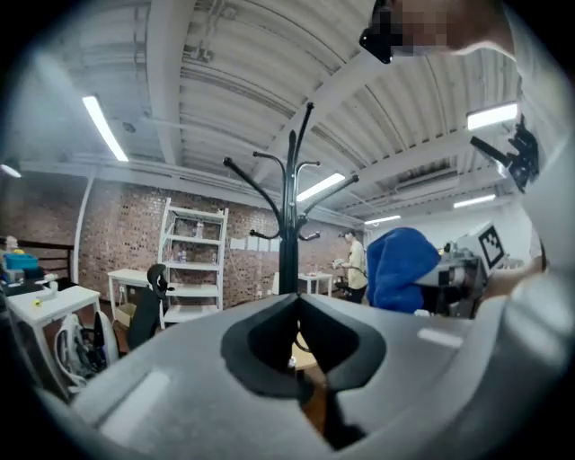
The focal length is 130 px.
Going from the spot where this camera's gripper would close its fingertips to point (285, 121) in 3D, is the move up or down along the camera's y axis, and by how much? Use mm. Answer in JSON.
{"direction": "up", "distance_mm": 1415}

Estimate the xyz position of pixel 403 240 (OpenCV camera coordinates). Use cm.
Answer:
(14.1, 1.4, 14.2)

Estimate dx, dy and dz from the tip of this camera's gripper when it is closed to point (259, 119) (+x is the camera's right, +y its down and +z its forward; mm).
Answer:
(-415, -1435, 1292)

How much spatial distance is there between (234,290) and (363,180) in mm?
3219

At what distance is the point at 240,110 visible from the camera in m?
1.26

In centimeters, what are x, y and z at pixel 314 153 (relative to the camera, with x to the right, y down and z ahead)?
(37.4, -122.6, 200.6)

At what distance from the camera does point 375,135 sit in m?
1.47

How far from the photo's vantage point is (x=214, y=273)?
2258mm

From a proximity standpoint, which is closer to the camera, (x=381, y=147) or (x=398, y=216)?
(x=381, y=147)

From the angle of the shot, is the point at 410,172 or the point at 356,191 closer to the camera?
the point at 410,172

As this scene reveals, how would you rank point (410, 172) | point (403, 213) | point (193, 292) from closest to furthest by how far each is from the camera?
point (193, 292), point (410, 172), point (403, 213)

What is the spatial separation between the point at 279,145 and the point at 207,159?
1.51 m

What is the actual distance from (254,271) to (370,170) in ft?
9.74

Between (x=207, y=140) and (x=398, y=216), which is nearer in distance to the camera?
(x=207, y=140)

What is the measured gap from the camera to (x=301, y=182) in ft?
9.73

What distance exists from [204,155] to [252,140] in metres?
1.00

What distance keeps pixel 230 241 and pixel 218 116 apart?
2096mm

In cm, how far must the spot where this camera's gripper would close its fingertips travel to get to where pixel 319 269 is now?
379.2

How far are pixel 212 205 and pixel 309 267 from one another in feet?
8.95

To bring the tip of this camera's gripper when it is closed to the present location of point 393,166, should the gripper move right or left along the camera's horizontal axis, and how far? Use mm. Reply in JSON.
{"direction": "right", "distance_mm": 1638}

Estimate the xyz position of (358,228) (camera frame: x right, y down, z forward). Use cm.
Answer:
(243.4, -1.2, 468.7)

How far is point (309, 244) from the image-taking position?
142.20 inches

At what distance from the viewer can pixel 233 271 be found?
2.46 metres

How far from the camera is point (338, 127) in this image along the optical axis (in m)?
1.46

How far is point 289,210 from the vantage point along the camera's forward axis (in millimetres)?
358

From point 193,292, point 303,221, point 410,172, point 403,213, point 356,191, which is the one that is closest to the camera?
point 303,221

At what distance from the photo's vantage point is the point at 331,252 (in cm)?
403.7
